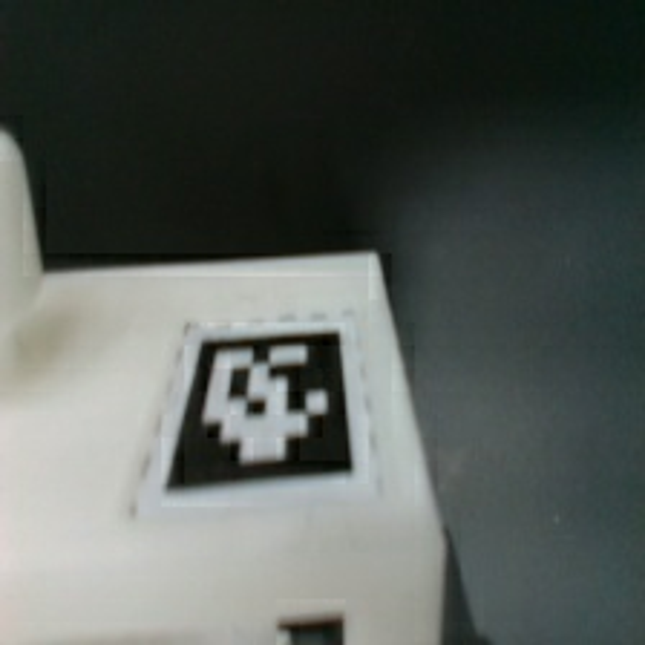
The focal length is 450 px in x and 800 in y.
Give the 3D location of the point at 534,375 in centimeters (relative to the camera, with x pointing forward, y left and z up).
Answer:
(10.5, -4.8, -0.8)

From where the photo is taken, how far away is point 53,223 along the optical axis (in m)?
0.096

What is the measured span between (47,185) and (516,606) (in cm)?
12.5

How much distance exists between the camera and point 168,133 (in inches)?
3.64

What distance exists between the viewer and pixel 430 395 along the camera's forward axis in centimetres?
10.6

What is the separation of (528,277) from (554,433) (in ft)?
0.079

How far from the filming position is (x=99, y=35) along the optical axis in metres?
0.088

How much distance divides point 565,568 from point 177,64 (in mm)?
115

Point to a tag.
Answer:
[266, 404]

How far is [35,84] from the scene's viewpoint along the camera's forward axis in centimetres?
9.0

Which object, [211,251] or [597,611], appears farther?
[597,611]

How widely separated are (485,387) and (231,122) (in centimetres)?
6.5

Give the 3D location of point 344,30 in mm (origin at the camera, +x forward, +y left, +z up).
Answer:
(89, -3, 31)

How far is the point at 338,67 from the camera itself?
0.090 meters

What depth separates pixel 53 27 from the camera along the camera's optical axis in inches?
3.46

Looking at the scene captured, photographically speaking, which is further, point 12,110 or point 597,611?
point 597,611

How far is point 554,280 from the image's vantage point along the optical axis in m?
0.100
